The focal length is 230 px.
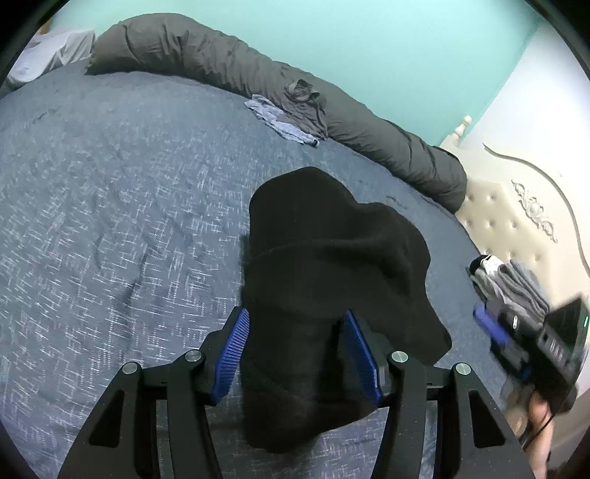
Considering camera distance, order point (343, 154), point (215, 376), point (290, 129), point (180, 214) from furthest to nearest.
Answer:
point (343, 154)
point (290, 129)
point (180, 214)
point (215, 376)

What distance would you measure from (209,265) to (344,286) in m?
0.126

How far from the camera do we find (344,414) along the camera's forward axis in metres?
0.108

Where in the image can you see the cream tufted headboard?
(509, 221)

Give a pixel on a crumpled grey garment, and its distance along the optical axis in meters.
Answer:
(306,107), 0.649 meters

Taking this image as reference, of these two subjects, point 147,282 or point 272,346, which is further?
point 147,282

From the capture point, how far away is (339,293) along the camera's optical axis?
13.2cm

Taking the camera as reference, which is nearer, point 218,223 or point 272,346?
point 272,346

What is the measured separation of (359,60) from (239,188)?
1046mm

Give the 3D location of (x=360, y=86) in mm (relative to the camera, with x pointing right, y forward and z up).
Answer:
(322, 886, 824)

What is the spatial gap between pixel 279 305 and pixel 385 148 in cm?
88.1

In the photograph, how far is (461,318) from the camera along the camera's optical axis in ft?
1.322

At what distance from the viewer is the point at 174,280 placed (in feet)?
0.557

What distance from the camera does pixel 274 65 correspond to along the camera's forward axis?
0.617 metres

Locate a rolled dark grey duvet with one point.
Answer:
(221, 63)

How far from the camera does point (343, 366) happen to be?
0.373 feet

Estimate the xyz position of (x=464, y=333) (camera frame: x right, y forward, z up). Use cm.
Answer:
(36.4, 37.1, -17.9)

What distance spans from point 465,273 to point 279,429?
0.778 m

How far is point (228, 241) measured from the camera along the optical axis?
226 mm

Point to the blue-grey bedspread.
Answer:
[111, 221]

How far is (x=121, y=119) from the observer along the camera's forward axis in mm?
255

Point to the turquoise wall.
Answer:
(369,37)
